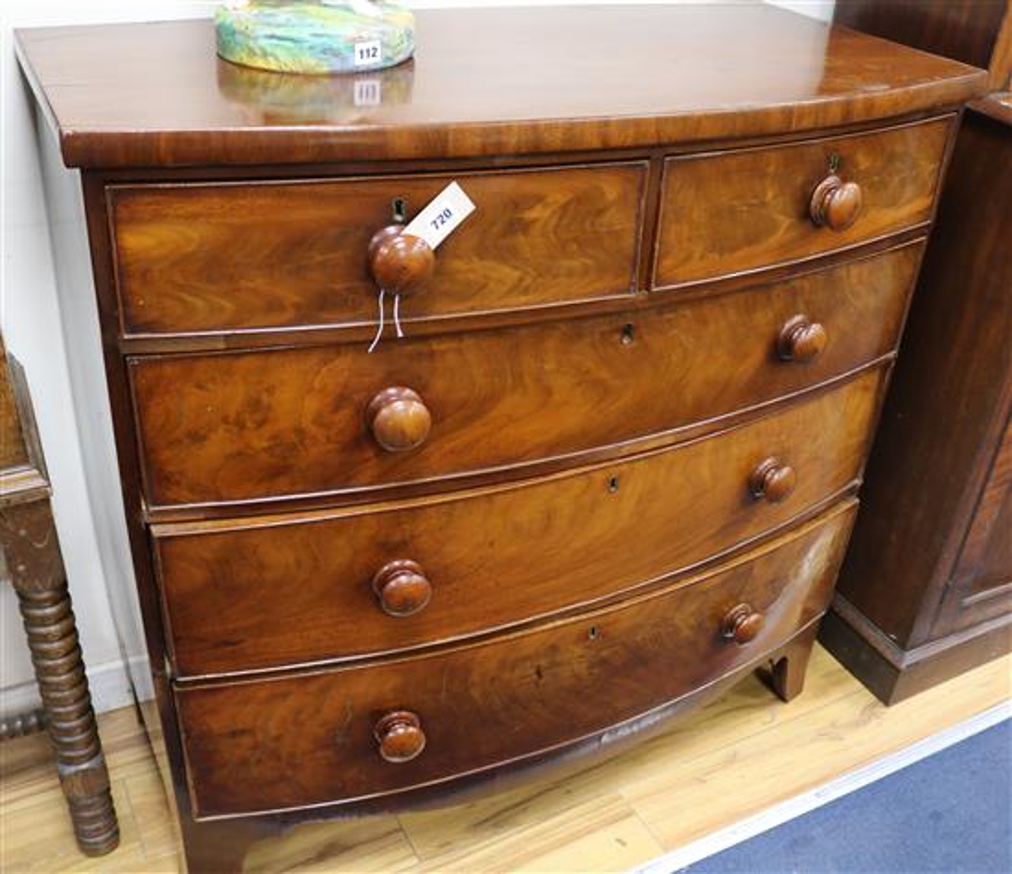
Is the breadth of the white price tag located at <442, 216> smaller than 0.047 feet?
Options: Yes | No
No
Which is farther away in this picture, the bottom drawer located at <497, 689> or the hanging string tag located at <413, 251>?
Options: the bottom drawer | the hanging string tag
the bottom drawer
